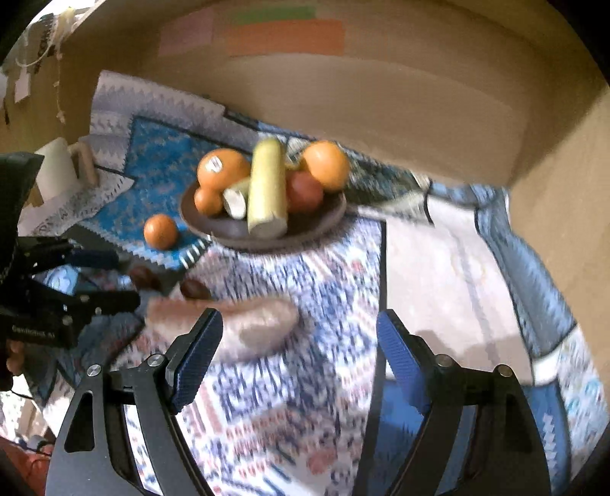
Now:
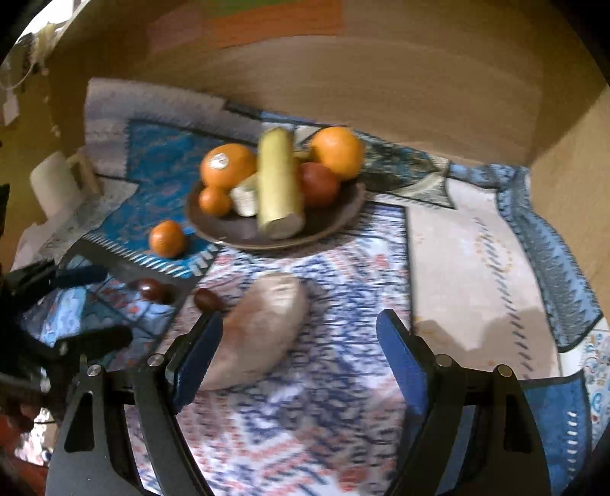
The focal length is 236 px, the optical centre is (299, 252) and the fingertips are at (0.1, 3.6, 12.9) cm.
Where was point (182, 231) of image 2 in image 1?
[174, 225]
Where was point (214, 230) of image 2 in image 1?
[205, 227]
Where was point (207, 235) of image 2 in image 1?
[198, 231]
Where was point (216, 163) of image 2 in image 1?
[211, 166]
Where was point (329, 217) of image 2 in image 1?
[312, 223]
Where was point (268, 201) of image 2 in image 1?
[257, 204]
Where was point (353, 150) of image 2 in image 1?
[341, 165]
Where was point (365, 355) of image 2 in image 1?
[338, 346]
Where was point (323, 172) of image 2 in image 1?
[310, 183]
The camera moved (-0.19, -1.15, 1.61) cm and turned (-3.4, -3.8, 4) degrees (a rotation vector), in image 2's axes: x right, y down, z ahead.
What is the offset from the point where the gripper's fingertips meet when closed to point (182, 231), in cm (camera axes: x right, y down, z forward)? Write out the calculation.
Same point in image 1: (174, 225)
Lens distortion: significant, but it mostly cancels in the depth
Corrected for the turn = (174, 225) rotated by (3.4, 3.8, -4) degrees = (191, 220)
Disparity in y = 220 − 231 = -11 px
Pixels from centre = 220 − 252 = -32 px
Depth = (focal length × move down − pixels from centre × move ahead) ÷ disparity = (236 × (-1.15) − (-32) × 1.61) ÷ (-11) = (-271.4 − (-51.52)) ÷ (-11) = -219.88 ÷ (-11) = 20.0 cm
Right of the camera ≈ -10.9 cm
Down from the camera ≈ -2.0 cm
Offset = (right, down, depth) − fingertips = (-10.9, -2.0, 20.0) − (0.1, 3.6, 12.9) = (-11.0, -5.6, 7.1) cm
Would closing now pinch that exact spot? no
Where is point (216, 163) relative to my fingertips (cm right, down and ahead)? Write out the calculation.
Same point in image 1: (211, 166)
Lens distortion: too large to triangulate
Depth ≈ 22.1 cm
Right of the camera ≈ -8.6 cm
Down from the camera ≈ -9.2 cm
Offset = (right, down, depth) − fingertips = (-8.6, -9.2, 22.1) − (0.1, 3.6, 12.9) = (-8.7, -12.8, 9.2) cm
Would closing now pinch that exact spot? no
